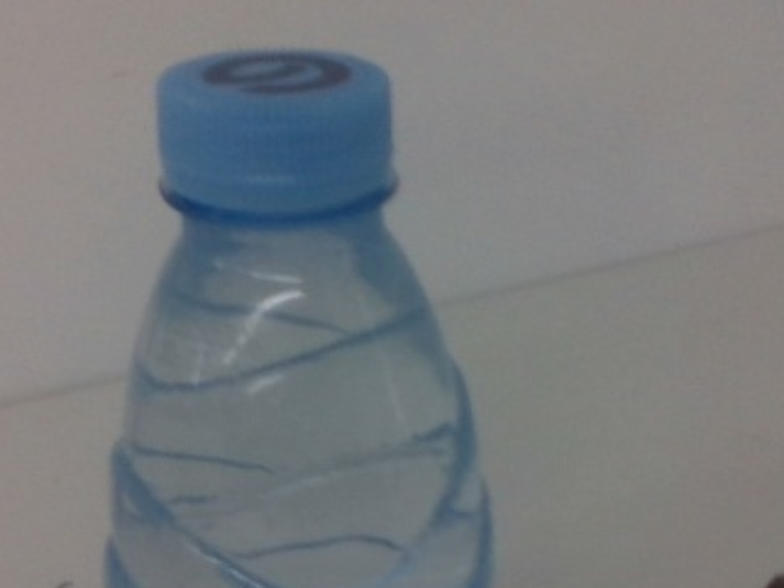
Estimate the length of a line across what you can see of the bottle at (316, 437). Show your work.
True span ≈ 11.8 cm
Edges: (123, 437), (472, 437)
Span in pixels = 472 - 123 = 349 px
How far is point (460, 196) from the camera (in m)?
0.44
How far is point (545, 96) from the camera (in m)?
0.43
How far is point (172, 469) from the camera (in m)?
0.36
